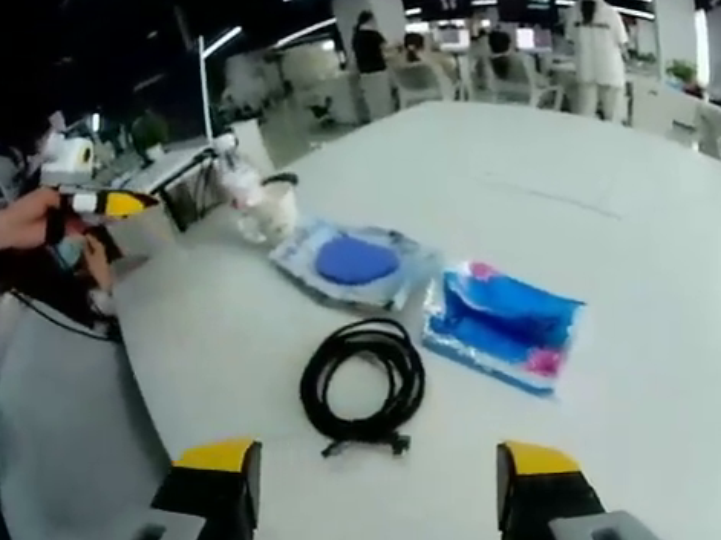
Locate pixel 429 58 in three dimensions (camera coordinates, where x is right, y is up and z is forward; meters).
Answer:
(0.556, 1.780, 2.254)

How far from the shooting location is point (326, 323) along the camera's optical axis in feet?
1.073

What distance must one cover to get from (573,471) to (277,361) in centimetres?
27.6

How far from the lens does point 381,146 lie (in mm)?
748

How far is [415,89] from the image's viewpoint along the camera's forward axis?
2.562 meters

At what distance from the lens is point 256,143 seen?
1.906 m

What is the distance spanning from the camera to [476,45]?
268.4 centimetres

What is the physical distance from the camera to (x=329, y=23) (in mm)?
3721

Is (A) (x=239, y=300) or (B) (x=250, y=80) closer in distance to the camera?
(A) (x=239, y=300)

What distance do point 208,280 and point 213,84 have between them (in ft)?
16.664

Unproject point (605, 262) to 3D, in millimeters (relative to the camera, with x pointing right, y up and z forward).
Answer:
(278, 13, 294)

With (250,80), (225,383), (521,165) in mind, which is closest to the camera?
(225,383)

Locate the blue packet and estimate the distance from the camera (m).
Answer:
(508, 325), 0.251 m

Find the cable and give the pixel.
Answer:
[363, 383]

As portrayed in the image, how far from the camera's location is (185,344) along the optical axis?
1.157 feet

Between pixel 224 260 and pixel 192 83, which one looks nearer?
pixel 224 260

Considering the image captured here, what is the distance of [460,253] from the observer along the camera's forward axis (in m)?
0.364

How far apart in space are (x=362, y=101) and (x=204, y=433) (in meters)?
4.032

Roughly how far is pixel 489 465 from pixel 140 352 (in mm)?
436
